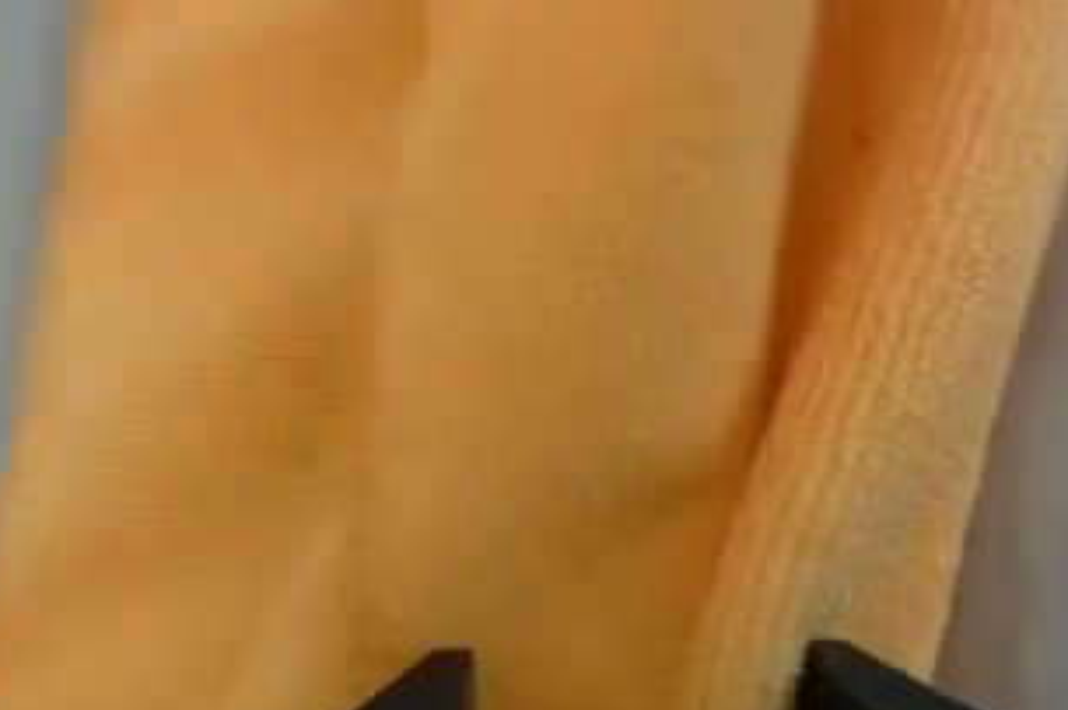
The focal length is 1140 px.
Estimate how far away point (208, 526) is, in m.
0.136
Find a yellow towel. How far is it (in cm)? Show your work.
Pixel: (572, 138)
Edges: (30, 372), (965, 513)
Span in pixels = sqrt((965 - 30)**2 + (513 - 372)**2) = 946 px
True span ~ 11.2 cm
Depth = focal length * true span / span in pixels = 1140 * 11.2 / 946 = 13.5 cm
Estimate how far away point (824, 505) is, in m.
0.106
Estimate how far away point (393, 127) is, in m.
0.139
